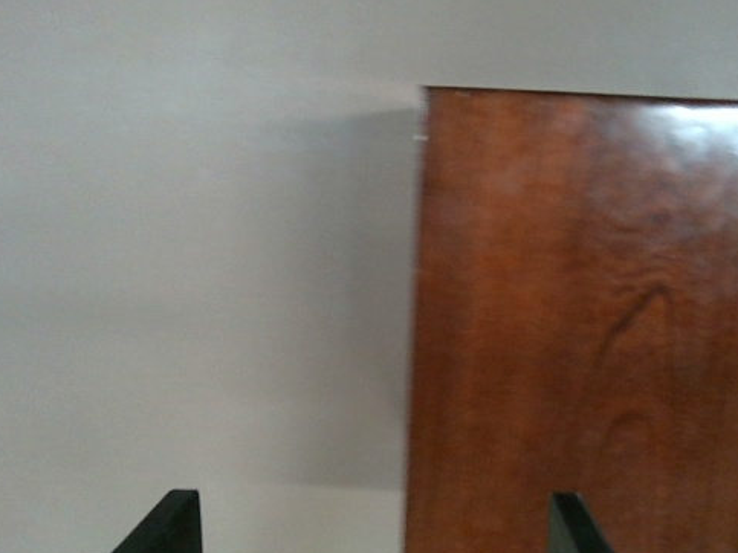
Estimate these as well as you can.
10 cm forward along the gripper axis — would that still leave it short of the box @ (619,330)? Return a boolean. true
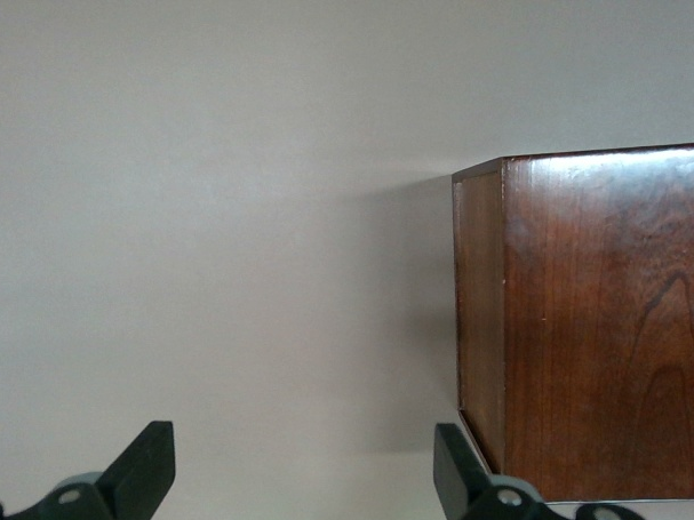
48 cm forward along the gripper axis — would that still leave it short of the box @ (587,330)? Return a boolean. false
